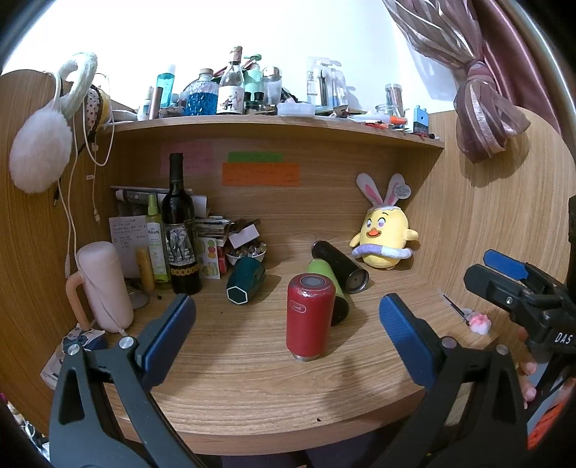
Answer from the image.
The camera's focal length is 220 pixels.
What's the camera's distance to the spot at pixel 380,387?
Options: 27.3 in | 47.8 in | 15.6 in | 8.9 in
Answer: 8.9 in
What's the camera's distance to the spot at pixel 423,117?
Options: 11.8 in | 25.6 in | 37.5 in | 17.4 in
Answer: 17.4 in
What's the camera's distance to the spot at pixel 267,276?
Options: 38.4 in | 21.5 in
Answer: 21.5 in
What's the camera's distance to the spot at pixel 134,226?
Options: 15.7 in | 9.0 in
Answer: 15.7 in
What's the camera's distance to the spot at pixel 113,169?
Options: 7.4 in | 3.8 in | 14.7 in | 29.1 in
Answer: 14.7 in
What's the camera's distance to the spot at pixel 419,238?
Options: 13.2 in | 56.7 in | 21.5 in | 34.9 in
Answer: 21.5 in
